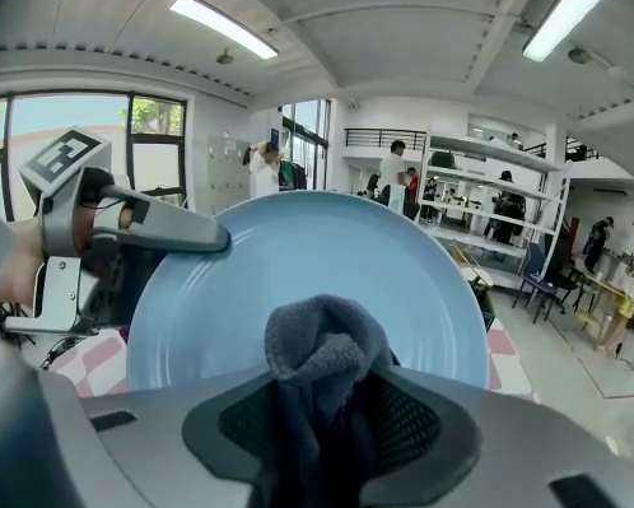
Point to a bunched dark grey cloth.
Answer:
(313,358)

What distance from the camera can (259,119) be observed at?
368.2 cm

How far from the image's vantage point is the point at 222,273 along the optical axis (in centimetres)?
16.0

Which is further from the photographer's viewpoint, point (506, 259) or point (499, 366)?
point (506, 259)

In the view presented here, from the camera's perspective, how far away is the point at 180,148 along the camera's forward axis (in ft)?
8.751

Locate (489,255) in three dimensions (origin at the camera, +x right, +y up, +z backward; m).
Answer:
(2.879, 0.036, -2.517)

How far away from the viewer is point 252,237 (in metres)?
0.175

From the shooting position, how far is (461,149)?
1.986 m

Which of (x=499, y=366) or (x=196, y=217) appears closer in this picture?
(x=196, y=217)

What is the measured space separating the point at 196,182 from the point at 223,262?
3455mm

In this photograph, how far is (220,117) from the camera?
2960mm

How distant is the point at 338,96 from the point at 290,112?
2.469 meters

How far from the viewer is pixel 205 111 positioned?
268.3cm

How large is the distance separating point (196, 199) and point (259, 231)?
3491mm

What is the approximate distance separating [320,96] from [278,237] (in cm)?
377.4

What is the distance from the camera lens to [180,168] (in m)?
2.772

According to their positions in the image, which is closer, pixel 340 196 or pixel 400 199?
pixel 340 196

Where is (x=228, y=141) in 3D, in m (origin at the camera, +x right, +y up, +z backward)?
(-1.435, 1.809, -2.794)
